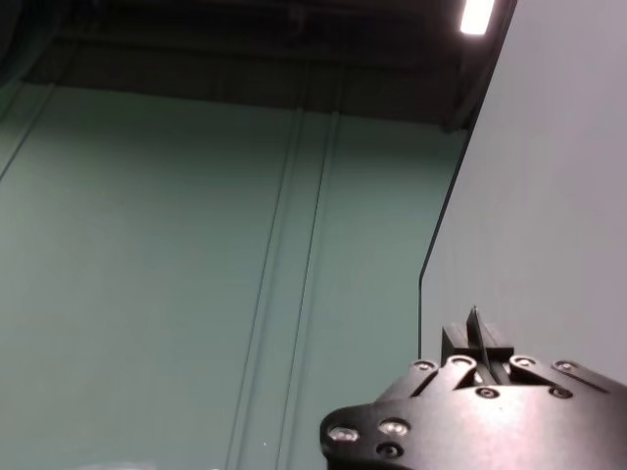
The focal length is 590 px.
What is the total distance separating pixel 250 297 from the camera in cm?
177.8

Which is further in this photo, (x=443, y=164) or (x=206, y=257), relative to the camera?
(x=443, y=164)

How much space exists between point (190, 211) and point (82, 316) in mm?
471

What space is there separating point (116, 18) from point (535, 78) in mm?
2332

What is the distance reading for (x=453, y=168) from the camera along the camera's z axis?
2.091 meters

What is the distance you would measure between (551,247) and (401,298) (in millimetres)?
1390

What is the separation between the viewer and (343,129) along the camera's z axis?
2192mm

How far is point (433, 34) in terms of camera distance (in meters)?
2.366

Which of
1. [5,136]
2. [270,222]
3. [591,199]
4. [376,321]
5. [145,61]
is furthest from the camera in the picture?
[145,61]

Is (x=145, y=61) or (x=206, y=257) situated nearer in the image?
(x=206, y=257)

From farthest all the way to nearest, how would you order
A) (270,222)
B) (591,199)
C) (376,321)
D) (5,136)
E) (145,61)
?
(145,61) → (5,136) → (270,222) → (376,321) → (591,199)

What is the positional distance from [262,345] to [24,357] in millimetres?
652

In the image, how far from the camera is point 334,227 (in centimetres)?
193.2

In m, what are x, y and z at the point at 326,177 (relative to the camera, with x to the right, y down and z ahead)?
(0.014, -0.227, 2.054)

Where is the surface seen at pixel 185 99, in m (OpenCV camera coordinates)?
(-0.521, -0.547, 2.265)

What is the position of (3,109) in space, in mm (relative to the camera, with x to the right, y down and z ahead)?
(-1189, -499, 2229)

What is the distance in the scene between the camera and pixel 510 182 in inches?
20.86

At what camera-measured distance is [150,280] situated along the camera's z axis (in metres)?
1.805

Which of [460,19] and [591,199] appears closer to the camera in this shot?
[591,199]

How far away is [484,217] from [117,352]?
4.370ft

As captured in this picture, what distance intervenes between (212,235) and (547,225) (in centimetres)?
156.7

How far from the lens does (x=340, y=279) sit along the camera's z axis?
1.819 metres

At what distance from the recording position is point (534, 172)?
1.535ft
